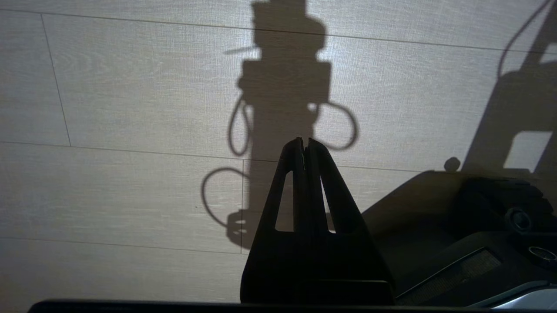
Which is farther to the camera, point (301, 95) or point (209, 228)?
point (209, 228)

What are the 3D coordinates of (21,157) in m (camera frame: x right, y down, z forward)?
(-0.434, -0.004, 0.474)

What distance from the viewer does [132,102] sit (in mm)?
432

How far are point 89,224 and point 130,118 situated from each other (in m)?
0.235

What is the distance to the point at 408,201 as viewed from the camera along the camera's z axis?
491 mm

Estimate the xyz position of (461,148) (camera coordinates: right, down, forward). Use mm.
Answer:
(294, -18, 454)

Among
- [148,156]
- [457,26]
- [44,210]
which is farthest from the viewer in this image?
[44,210]

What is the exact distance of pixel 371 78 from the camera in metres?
0.415

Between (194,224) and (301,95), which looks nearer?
(301,95)

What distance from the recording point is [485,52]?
399mm

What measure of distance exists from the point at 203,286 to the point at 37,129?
40.6 centimetres

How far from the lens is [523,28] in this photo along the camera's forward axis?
1.267ft

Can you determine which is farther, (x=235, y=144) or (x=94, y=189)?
(x=94, y=189)

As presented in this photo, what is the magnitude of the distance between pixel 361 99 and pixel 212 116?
0.228 m

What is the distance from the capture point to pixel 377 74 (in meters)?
0.412

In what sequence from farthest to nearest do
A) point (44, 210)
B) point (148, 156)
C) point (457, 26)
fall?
point (44, 210)
point (148, 156)
point (457, 26)

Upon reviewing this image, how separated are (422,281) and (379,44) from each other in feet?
1.018

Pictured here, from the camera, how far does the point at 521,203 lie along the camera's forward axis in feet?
1.224

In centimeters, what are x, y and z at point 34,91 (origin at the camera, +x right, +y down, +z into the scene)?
(-37.5, -10.4, 43.0)

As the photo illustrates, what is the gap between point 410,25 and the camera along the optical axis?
1.269ft

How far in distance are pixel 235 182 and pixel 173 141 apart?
0.120 metres

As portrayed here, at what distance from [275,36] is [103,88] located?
0.269 meters

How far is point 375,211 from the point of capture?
1.636 ft
